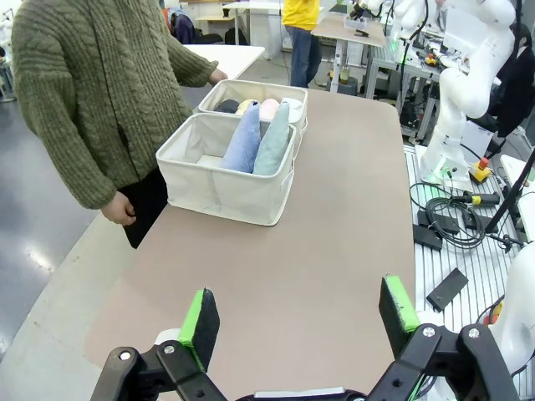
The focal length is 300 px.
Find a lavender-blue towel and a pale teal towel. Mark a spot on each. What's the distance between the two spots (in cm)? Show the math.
Lavender-blue towel: at (242, 139), depth: about 68.1 cm
Pale teal towel: at (272, 140), depth: about 66.2 cm
Difference across the image: about 6.9 cm
Depth difference = 68.1 - 66.2 = 1.9 cm
Straight-line distance = sqrt(difference across the image^2 + depth difference^2) = sqrt(6.9^2 + 1.9^2) = 7.2 cm
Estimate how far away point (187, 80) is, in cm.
91.3
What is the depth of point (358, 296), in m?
0.552
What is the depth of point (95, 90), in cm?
55.2
